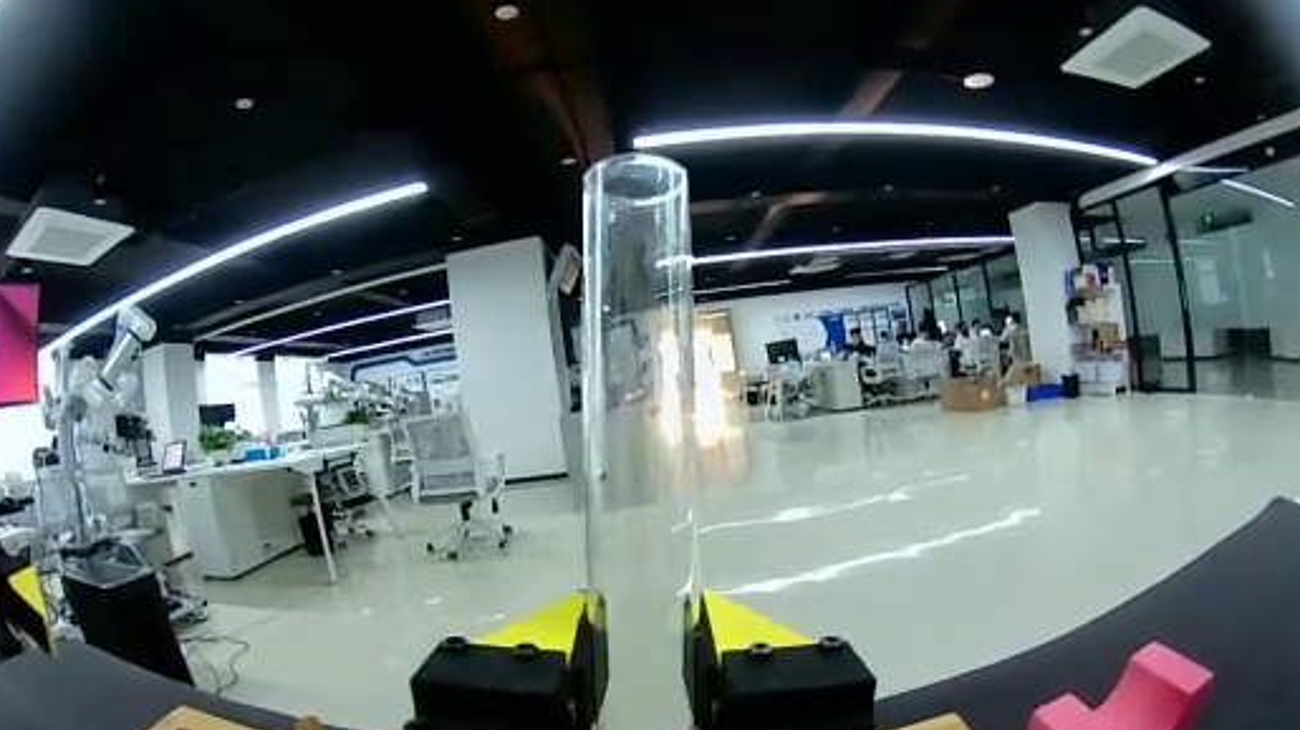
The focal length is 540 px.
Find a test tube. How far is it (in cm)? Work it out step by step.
Position in the image: (642, 448)
Endpoints: (588, 508), (694, 506)
Span in pixels = √((694 - 588)² + (508 - 506)²) = 106 px
Real span ≈ 1.9 cm
Depth = focal length · real span / span in pixels = 540 · 1.9 / 106 = 9.7 cm
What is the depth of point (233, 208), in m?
2.801
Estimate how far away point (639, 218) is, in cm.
9.8
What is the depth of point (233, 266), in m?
4.003
